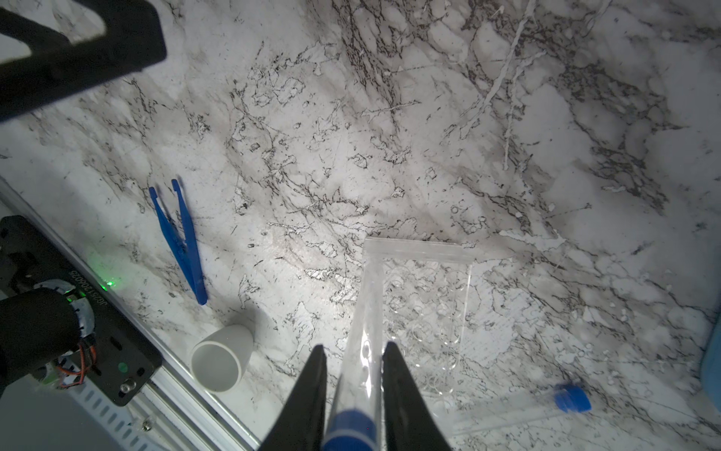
Q1. What is the vector from the point where the gripper's fingertips close together to the white cup? Camera axes: x right, y up, z backward. Unit: centimeters.
A1. (-11.1, -6.2, -12.6)

